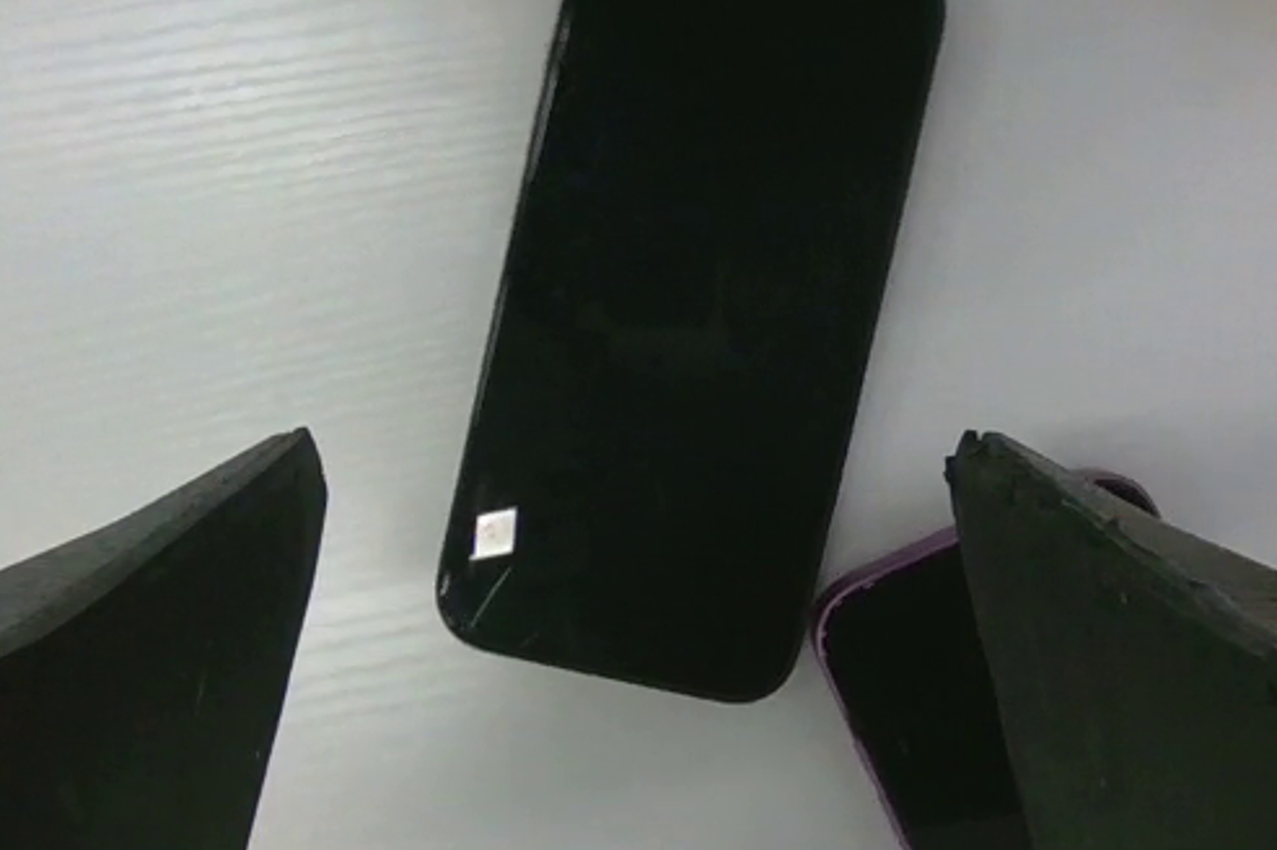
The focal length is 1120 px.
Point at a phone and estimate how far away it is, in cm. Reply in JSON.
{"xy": [739, 66], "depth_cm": 21.1}
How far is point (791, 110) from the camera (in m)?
0.212
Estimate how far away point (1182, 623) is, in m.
0.087
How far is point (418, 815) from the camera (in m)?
0.219
